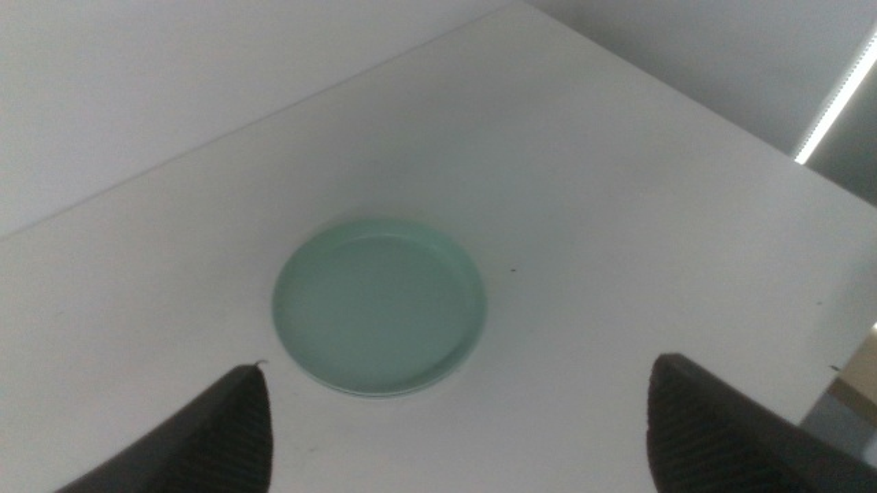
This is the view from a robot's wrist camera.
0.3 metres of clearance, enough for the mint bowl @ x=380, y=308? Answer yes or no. Yes.
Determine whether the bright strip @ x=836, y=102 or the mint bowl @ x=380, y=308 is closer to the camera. The mint bowl, it seems.
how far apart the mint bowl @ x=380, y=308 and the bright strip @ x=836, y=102 About 0.611 metres.
